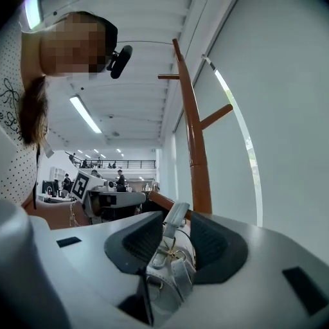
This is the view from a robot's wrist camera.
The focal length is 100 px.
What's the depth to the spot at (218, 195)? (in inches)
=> The spot at (218, 195) sits 27.6 inches from the camera.
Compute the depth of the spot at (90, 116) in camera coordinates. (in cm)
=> The range from the camera to the spot at (90, 116) is 162.3 centimeters.
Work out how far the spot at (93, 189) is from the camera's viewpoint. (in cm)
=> From the viewpoint of this photo, the spot at (93, 189) is 19.9 centimeters away.
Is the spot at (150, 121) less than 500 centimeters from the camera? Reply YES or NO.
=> YES
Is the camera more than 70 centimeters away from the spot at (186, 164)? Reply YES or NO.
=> YES
